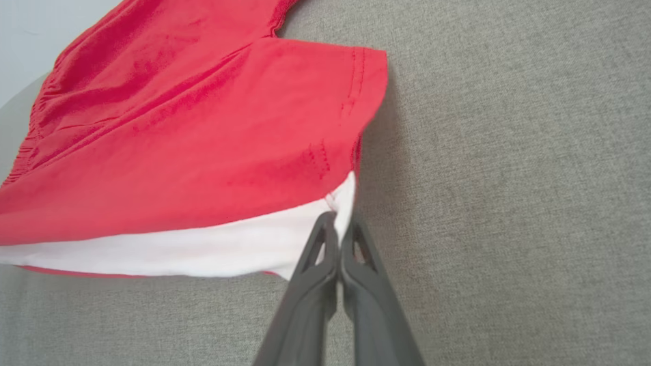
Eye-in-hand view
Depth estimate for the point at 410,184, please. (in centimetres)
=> 16.1 centimetres
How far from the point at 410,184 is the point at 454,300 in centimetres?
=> 5.6 centimetres
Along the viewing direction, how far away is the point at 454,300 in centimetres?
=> 14.0 centimetres
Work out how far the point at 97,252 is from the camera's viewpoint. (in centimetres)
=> 20.5 centimetres
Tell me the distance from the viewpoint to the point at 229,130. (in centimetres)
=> 20.3 centimetres
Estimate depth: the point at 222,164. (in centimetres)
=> 18.6 centimetres
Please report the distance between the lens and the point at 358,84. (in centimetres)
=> 18.1 centimetres
